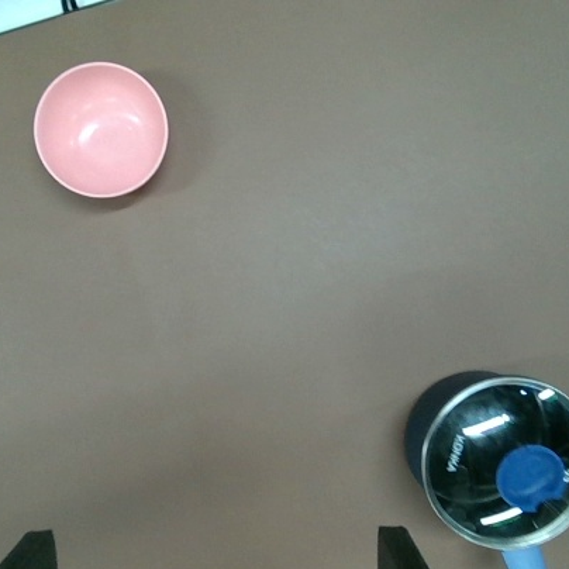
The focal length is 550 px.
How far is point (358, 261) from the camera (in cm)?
60.6
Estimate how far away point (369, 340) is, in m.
0.612
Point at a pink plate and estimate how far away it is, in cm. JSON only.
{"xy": [102, 127], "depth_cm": 59.4}
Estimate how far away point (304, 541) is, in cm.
62.9
